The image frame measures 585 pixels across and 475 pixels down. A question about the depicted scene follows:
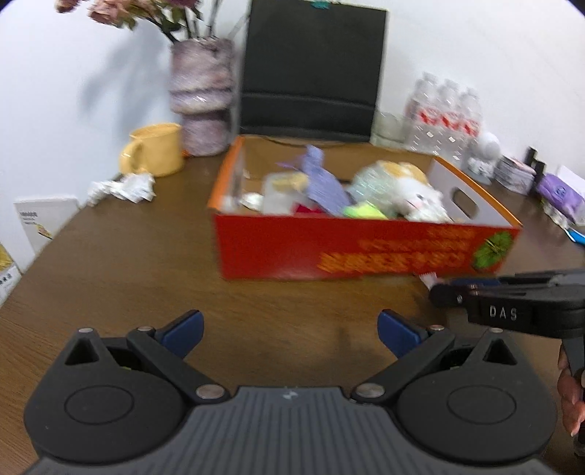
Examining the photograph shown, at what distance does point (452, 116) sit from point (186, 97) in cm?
56.7

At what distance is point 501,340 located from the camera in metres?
0.070

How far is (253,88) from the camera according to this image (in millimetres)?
431

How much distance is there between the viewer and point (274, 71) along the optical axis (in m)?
0.415

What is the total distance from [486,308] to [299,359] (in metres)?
0.131

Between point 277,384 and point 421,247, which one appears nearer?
point 277,384

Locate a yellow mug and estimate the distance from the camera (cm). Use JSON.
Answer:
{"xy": [157, 150], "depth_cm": 39.9}

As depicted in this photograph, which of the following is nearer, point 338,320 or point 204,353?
point 204,353

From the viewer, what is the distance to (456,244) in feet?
0.767

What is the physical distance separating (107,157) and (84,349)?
74.6 centimetres

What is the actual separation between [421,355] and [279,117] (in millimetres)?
479

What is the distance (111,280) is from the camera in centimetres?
22.9

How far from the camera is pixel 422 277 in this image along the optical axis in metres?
0.256

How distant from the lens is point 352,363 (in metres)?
0.183

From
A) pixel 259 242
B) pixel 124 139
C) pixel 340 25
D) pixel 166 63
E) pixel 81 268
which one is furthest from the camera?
pixel 124 139

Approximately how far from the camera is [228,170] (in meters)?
0.264

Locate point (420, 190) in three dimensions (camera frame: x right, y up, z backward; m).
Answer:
(0.167, 0.071, -0.320)

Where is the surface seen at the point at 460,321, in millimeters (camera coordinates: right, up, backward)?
(160, -72, -215)
